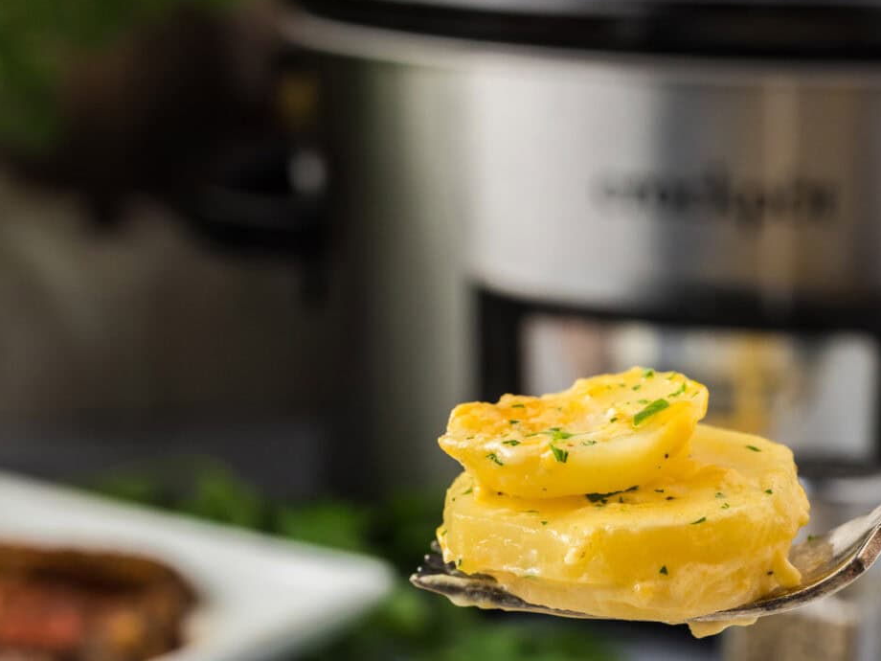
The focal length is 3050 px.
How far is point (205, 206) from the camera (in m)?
0.924
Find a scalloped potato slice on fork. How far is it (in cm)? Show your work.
Position in the image: (578, 433)
Edge pixels: (449, 455), (705, 408)
Apparent span = sqrt((705 - 449)**2 + (455 - 408)**2) = 260 px
Physical span ~ 4.5 cm
Distance from the camera = focal length * physical span / apparent span = 3050 * 4.5 / 260 = 52.8 cm
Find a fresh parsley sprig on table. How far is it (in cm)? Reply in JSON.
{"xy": [427, 625], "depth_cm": 85.6}
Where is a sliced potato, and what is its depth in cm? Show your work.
Position in the image: (643, 535)
Edge pixels: (447, 558), (804, 516)
Apparent span = sqrt((804 - 447)**2 + (558 - 516)**2) = 359 px
Physical span ~ 6.3 cm
Distance from the camera = focal length * physical span / apparent span = 3050 * 6.3 / 359 = 53.5 cm
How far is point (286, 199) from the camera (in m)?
0.931
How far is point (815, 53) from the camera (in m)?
0.774
